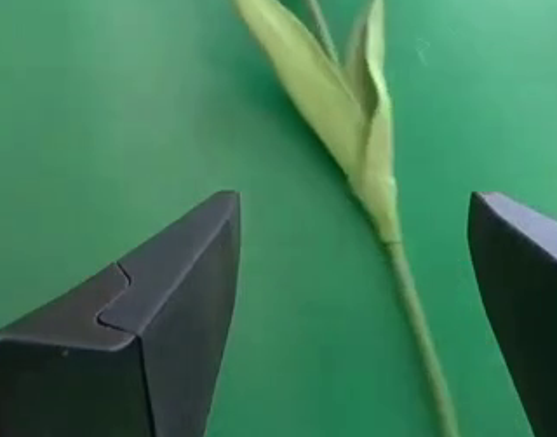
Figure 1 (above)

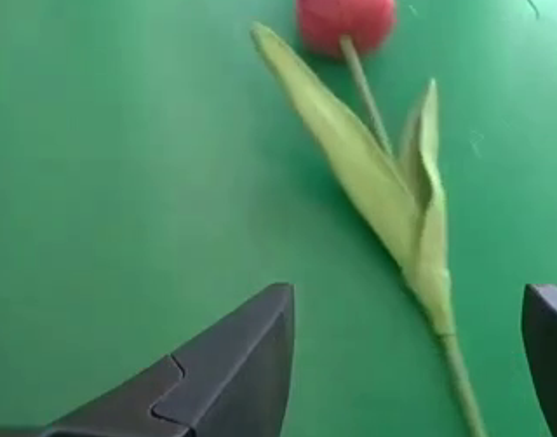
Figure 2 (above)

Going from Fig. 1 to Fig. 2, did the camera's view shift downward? no
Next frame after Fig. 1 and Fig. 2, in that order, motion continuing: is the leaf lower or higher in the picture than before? lower
